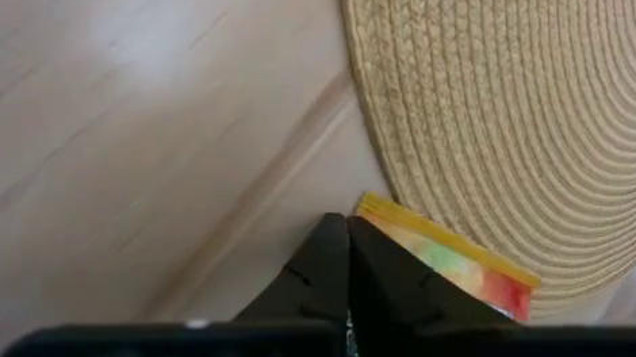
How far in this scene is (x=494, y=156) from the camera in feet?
0.45

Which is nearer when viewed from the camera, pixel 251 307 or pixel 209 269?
pixel 251 307

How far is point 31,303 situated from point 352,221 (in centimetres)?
6.5

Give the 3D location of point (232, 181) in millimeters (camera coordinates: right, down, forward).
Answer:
(-17, 1, 89)

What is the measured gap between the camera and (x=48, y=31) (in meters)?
0.06

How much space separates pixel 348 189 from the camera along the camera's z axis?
0.356 ft

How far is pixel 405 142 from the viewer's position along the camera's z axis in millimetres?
113

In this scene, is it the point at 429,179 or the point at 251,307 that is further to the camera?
the point at 429,179

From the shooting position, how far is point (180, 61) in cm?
7.3

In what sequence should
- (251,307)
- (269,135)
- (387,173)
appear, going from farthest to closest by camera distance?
(387,173) > (269,135) > (251,307)

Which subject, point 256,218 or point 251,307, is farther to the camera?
point 256,218

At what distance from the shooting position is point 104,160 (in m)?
0.07

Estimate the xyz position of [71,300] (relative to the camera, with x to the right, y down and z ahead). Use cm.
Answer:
(-4.6, 2.3, 8.1)

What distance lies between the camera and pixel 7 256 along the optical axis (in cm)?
7.2

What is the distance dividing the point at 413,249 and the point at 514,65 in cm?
6.1

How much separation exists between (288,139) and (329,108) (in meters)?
0.01

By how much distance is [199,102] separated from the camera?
78mm

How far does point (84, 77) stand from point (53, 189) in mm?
20

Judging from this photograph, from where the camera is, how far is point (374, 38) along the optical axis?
9.6 cm

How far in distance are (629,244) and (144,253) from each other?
0.784 feet

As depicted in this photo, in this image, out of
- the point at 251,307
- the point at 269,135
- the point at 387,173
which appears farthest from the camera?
the point at 387,173

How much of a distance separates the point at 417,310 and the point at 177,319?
0.189 ft

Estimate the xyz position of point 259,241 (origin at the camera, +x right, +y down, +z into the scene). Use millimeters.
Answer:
(-13, 14, 99)
